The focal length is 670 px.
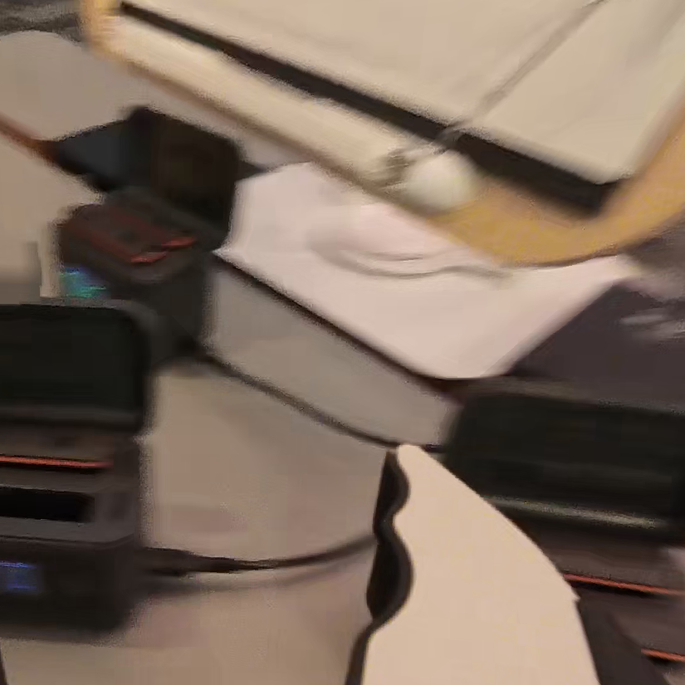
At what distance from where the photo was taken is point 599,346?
329 millimetres

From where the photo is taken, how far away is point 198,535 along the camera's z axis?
0.24m

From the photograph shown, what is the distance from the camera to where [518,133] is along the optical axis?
0.24m

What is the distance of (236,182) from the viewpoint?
0.30 metres
